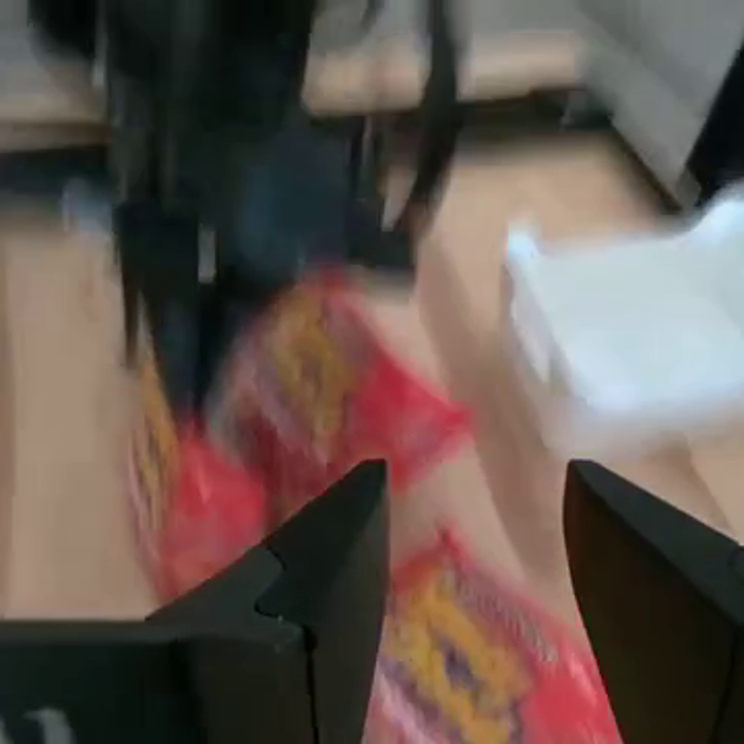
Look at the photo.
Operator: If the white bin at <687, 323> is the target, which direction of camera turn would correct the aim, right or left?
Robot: right
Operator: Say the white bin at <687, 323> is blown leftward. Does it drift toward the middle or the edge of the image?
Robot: the middle
